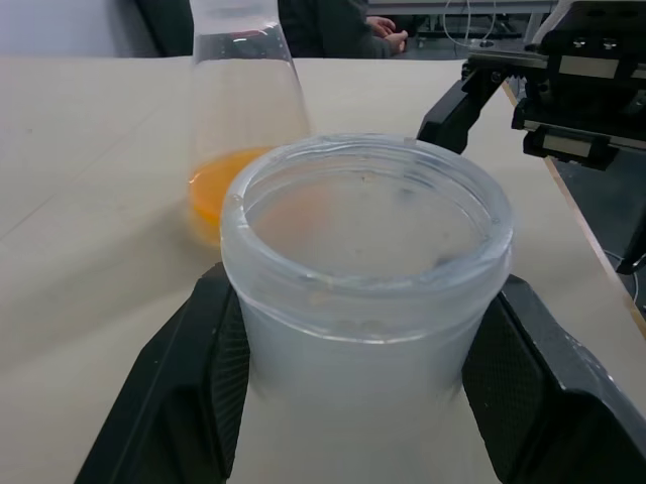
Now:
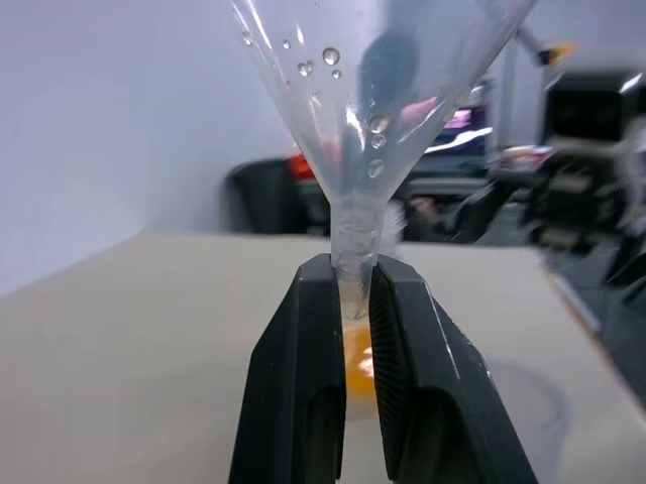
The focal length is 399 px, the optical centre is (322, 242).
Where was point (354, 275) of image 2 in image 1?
moved
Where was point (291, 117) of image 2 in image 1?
moved
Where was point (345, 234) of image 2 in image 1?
moved
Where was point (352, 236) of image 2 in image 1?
moved
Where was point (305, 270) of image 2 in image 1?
on the gripper
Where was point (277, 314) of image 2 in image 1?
on the gripper
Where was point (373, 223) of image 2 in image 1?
moved
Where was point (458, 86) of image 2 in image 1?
moved
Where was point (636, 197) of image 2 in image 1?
out of view
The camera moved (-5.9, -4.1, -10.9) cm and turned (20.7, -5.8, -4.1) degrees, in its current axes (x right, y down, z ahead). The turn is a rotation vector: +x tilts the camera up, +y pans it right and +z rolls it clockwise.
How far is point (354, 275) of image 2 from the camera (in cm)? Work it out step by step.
Same point in image 1: it moved, so can't triangulate
Depth by eye ~ 9.5 cm
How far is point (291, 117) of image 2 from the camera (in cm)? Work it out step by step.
Same point in image 1: it moved, so can't triangulate
Depth by eye ~ 8.6 cm
